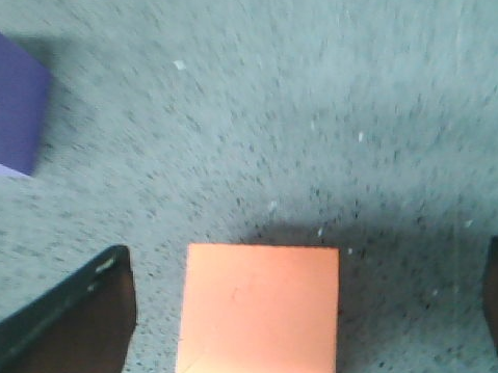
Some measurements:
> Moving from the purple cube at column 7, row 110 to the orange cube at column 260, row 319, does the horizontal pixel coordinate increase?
yes
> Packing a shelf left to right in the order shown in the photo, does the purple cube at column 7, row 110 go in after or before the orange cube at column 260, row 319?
before
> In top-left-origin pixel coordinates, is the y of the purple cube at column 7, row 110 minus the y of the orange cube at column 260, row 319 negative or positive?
negative
